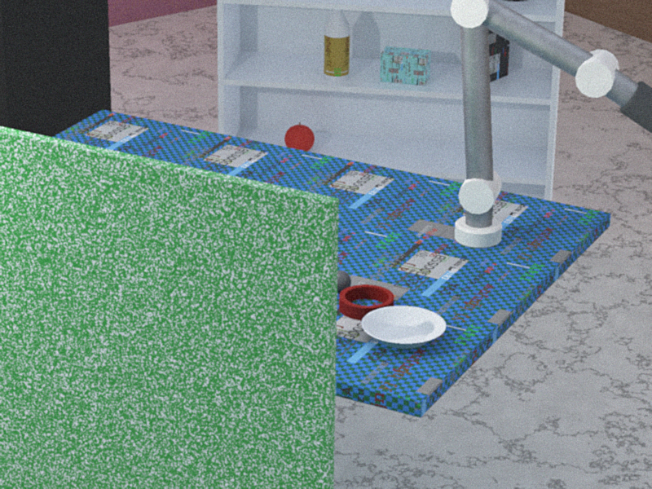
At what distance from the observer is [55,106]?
4.685m

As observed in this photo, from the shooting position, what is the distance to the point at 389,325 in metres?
3.433

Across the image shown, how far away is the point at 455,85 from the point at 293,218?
8.145ft

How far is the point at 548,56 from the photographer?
3.560 metres

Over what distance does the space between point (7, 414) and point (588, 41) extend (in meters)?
4.184

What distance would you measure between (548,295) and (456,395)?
59.9cm

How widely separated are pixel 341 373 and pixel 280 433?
0.390 m

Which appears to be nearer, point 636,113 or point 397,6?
point 636,113

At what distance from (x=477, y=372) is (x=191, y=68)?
7.433 ft

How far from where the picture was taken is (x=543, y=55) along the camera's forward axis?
11.691 ft

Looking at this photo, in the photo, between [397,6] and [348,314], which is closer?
[348,314]

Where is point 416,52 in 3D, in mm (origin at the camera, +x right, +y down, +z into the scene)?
(231, -492, 5191)

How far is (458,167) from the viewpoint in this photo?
17.262ft

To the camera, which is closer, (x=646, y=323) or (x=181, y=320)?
(x=181, y=320)

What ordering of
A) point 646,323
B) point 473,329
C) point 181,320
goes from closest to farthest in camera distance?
1. point 181,320
2. point 473,329
3. point 646,323

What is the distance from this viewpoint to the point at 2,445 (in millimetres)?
3176

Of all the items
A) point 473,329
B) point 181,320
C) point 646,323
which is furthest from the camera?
point 646,323

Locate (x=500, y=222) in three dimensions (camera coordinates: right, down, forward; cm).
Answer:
(32.6, -4.0, 377.3)

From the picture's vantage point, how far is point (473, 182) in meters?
3.695

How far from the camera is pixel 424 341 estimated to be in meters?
3.339

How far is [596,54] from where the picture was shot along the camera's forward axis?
3.561 meters

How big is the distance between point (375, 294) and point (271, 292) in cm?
72.5

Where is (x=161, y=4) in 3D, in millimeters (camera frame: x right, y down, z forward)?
(-579, -846, 7139)
